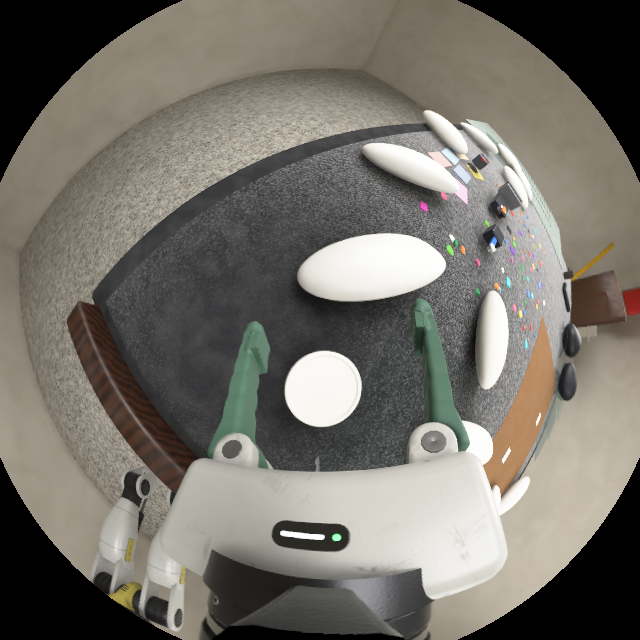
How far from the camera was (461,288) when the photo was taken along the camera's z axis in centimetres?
39.9

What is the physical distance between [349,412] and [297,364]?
0.325 ft

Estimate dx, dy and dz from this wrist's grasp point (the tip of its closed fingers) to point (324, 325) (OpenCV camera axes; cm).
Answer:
(-0.7, 0.3, 14.5)

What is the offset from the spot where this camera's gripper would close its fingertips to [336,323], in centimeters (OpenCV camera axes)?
(1.2, 0.0, 15.0)

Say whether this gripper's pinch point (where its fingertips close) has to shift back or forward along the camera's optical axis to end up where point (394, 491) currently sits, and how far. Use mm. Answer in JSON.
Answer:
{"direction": "back", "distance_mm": 138}

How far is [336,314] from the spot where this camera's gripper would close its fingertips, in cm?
15.2

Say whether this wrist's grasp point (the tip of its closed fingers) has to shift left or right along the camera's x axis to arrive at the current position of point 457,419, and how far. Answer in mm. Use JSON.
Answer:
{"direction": "right", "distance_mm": 39}

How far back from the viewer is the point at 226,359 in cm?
28.4

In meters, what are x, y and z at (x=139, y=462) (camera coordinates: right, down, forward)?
(-1.153, 0.911, 0.755)

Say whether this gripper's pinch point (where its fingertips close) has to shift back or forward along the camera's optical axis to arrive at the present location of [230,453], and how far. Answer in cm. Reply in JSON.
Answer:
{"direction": "back", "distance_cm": 11.1}

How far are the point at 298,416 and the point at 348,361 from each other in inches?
3.89

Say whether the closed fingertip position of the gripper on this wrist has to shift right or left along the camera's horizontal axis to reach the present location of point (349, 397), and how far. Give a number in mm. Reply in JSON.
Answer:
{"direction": "right", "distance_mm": 26}

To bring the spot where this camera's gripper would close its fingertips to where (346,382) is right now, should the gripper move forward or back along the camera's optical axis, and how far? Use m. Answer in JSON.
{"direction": "forward", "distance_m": 0.096}

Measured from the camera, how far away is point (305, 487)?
0.044 m

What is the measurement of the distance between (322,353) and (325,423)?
96 mm

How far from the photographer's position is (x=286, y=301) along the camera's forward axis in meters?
0.313

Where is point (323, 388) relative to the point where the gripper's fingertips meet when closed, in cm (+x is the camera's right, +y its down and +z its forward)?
(-1.0, 8.4, 8.9)

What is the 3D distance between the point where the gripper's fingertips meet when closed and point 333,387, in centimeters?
12.4

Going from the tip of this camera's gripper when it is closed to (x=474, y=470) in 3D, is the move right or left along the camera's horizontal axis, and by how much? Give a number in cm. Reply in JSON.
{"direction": "right", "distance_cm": 2.7}

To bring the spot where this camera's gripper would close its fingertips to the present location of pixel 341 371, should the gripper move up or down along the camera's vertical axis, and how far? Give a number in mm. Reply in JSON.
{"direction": "down", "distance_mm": 63}
